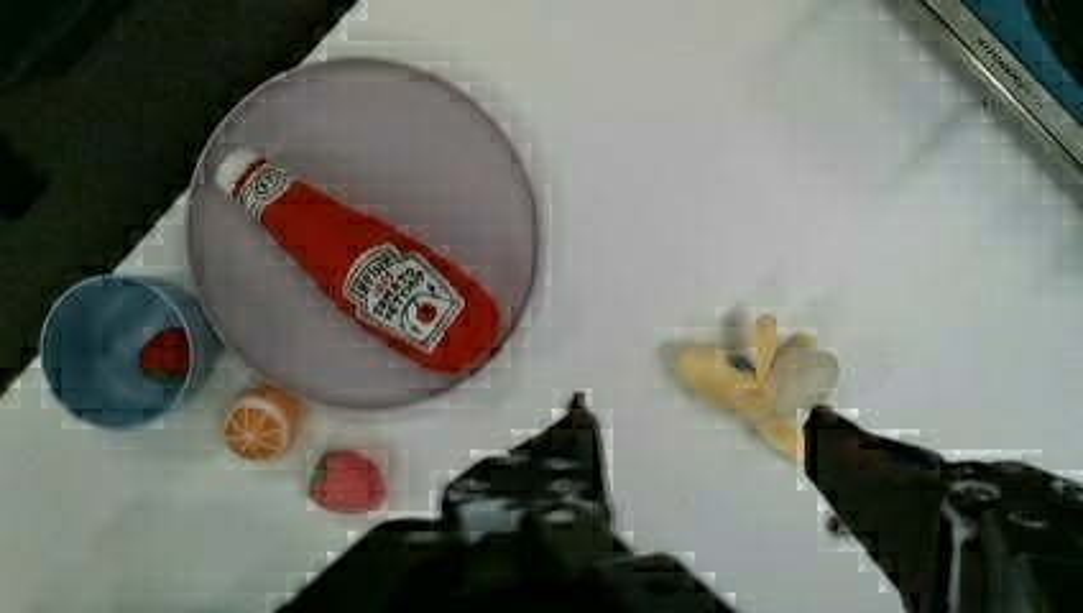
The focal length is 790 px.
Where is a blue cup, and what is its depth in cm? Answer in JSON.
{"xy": [116, 351], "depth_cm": 57.7}
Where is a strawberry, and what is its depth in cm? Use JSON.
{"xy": [346, 481], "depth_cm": 55.7}
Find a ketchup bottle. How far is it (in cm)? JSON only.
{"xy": [363, 277], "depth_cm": 52.8}
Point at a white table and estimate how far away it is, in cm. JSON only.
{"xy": [713, 164], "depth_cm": 59.9}
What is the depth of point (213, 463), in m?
0.593
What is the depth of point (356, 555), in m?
0.099
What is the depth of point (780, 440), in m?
0.589
